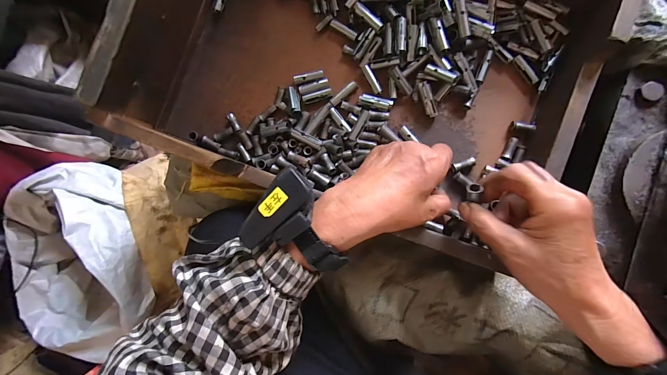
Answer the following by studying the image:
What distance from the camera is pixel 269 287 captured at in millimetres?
250

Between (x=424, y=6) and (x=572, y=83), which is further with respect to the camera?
(x=424, y=6)

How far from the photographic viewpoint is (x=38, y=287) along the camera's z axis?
633mm

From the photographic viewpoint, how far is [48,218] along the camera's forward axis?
626 mm

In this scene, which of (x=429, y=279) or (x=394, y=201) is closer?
(x=394, y=201)

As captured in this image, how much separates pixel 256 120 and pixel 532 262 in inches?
12.41

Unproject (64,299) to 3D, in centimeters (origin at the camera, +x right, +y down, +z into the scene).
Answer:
(-58.1, 24.3, 65.2)

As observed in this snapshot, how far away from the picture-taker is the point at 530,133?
33.7 cm

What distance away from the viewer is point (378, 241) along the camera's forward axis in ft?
1.209

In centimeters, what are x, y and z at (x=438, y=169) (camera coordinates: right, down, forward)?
(9.2, -1.6, 26.5)

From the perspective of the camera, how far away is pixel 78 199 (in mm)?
534

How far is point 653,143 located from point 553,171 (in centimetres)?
9.7

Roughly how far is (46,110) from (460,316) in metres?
0.866

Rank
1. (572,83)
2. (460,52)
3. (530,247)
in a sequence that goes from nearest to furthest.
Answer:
1. (530,247)
2. (572,83)
3. (460,52)

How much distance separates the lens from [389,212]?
0.255 meters

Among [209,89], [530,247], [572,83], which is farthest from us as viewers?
[209,89]

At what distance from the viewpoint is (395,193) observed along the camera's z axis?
0.257 meters

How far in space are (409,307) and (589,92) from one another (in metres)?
0.285

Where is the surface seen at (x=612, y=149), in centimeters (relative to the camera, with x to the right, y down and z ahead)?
(27.9, -3.8, 30.3)

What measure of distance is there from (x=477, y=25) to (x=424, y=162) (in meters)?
0.180

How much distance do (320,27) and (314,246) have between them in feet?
0.900

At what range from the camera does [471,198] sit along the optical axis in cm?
27.2

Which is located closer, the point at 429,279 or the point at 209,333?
the point at 209,333
